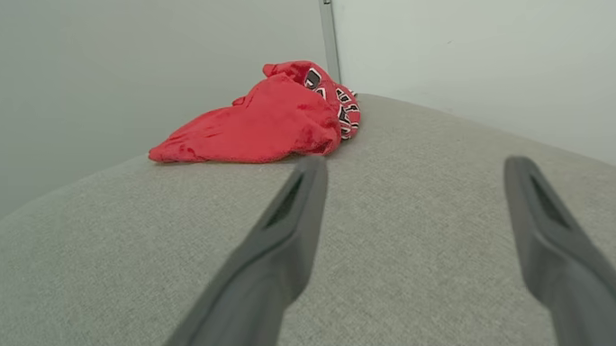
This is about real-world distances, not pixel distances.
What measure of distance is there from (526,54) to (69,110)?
706 millimetres

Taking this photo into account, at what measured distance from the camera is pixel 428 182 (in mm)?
390

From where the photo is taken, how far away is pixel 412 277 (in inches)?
11.39

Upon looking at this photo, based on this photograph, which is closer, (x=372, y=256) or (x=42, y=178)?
(x=372, y=256)

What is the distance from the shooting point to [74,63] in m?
0.740

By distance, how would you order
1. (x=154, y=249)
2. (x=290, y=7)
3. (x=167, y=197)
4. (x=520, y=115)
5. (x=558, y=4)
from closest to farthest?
(x=154, y=249) → (x=167, y=197) → (x=558, y=4) → (x=520, y=115) → (x=290, y=7)

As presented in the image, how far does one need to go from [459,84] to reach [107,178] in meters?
0.542

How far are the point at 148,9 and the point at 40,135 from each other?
252mm

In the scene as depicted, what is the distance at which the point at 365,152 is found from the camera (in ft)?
1.517

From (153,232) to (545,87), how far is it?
539 millimetres

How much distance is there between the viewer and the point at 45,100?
0.737m

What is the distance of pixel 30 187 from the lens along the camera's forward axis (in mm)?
770

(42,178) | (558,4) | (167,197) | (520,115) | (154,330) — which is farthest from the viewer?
(42,178)

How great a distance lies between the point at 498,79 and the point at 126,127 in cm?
62.7

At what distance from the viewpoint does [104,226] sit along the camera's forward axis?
0.429 m

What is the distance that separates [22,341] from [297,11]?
755 millimetres

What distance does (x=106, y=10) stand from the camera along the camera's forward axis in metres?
0.737

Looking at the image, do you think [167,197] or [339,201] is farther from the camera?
[167,197]

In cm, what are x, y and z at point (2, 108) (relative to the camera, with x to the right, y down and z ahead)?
(-42.4, -9.3, 70.9)

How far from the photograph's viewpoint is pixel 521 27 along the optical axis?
59.2 centimetres

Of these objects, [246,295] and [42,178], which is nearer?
[246,295]

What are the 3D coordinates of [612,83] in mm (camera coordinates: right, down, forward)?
(399, -118, 505)

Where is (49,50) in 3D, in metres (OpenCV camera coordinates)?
(-0.371, -0.180, 0.716)
